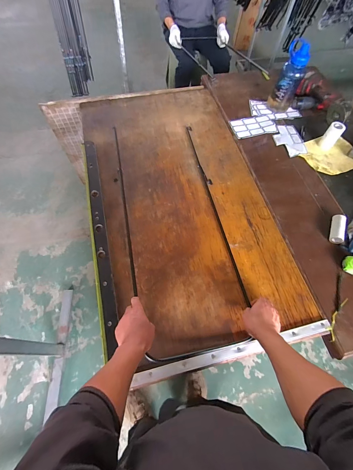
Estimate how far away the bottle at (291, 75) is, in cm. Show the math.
Edge pixels: (305, 40), (275, 110)
True size: about 33.7 cm
Size in pixels = sqrt((305 - 275)^2 + (110 - 40)^2) = 76 px
Focal length: about 240 px
Depth = focal length * true size / size in pixels = 240 * 33.7 / 76 = 106.4 cm
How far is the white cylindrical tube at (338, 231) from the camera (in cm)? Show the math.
Edge pixels: (340, 214), (336, 244)
True size: about 10.4 cm
Size in pixels = sqrt((340 - 336)^2 + (244 - 214)^2) = 30 px
Depth = focal length * true size / size in pixels = 240 * 10.4 / 30 = 83.2 cm
